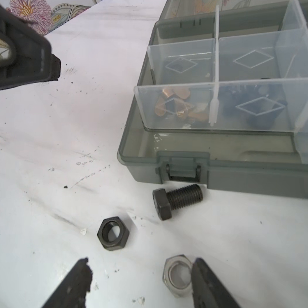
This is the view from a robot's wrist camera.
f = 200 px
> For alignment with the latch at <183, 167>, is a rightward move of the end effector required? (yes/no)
yes
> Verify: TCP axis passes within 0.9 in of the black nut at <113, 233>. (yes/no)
no
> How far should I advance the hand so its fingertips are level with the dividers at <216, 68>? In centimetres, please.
12.2 cm ahead.
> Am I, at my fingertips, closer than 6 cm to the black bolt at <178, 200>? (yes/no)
no
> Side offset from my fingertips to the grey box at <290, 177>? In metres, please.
That's 0.104 m right.
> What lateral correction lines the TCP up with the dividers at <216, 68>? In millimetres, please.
70 mm right to line up with the dividers at <216, 68>.
